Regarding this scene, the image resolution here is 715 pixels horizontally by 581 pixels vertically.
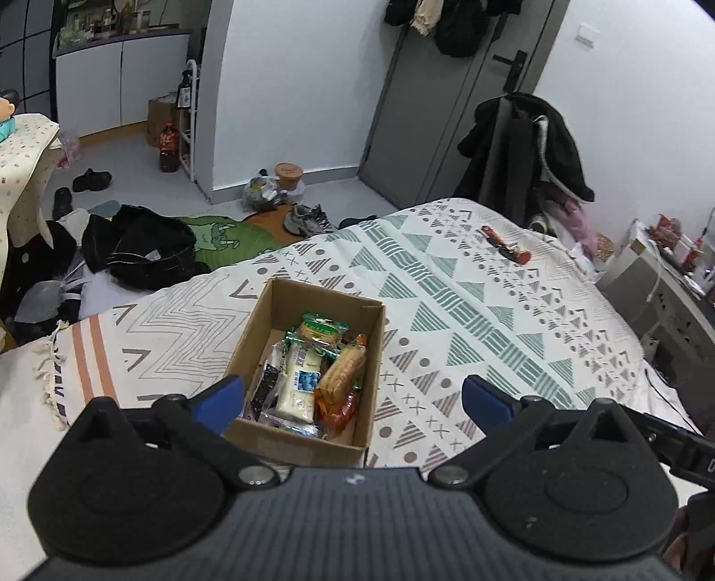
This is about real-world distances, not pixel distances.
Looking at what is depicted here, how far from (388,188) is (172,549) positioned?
1894mm

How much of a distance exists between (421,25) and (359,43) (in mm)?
328

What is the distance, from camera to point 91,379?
323 mm

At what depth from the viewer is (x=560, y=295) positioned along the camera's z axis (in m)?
0.71

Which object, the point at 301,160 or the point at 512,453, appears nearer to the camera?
the point at 512,453

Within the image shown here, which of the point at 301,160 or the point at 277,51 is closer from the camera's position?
the point at 277,51

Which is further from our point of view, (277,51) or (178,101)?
(178,101)

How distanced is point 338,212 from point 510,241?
3.157ft

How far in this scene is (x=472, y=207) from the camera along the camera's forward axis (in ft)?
2.94

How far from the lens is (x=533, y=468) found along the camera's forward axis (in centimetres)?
5.7

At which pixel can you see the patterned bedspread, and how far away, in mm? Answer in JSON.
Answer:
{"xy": [469, 304], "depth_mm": 610}

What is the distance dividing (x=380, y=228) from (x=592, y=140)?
0.98m

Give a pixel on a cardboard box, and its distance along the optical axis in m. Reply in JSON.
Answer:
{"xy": [309, 362], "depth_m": 0.384}

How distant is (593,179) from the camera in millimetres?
970

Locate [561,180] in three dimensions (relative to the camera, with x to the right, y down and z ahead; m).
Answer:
(0.652, -0.369, 0.852)

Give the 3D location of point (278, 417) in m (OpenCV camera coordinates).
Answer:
(-0.080, 0.126, 0.331)

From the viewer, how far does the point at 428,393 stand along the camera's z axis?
1.467 ft

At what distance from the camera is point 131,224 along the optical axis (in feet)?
2.89

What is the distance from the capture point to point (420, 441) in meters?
0.39
